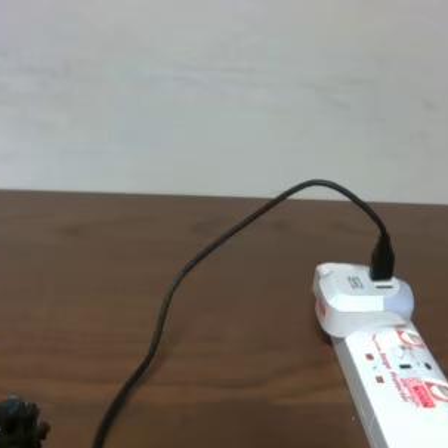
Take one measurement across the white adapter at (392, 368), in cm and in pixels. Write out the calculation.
Physical size ≈ 6.2 cm
Opposite edges: (349, 386), (429, 353)
Apparent size = √((429 − 349)² + (386 − 353)²) = 87 px
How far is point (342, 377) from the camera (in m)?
0.350
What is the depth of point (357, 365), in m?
0.325
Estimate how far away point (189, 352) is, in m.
0.363
